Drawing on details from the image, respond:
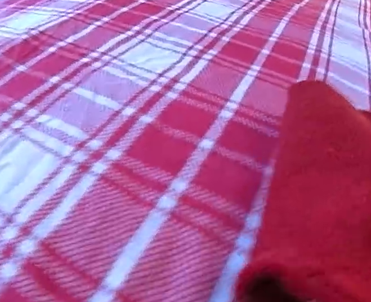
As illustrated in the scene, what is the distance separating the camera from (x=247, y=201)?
0.553 feet

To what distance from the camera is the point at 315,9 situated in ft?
1.660

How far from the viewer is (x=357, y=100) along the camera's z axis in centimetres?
27.0

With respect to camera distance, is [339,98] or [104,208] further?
[339,98]

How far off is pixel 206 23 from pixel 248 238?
0.903 feet

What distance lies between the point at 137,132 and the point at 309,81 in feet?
0.379

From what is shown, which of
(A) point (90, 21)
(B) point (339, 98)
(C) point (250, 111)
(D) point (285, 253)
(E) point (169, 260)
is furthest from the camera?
(A) point (90, 21)

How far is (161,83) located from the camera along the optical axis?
24.7 cm

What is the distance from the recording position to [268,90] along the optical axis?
0.260 m

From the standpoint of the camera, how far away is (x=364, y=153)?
0.157 metres

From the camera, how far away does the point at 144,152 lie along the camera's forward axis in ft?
0.614

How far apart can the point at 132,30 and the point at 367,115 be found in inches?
8.81

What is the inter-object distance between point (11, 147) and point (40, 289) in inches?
3.69

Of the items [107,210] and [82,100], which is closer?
[107,210]

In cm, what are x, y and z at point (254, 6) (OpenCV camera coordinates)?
(9.5, -20.6, 45.0)

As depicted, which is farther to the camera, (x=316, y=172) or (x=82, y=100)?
(x=82, y=100)

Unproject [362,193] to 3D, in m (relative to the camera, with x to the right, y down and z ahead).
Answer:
(0.078, 0.016, 0.139)

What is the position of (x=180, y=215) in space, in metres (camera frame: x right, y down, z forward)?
(-0.002, 0.029, 0.156)

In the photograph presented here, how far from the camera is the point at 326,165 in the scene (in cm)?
15.5

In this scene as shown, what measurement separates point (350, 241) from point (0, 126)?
0.656 ft

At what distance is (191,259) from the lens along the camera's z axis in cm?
13.9

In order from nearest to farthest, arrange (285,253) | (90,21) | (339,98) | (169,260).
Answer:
(285,253), (169,260), (339,98), (90,21)

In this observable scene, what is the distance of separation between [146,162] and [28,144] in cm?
7.0
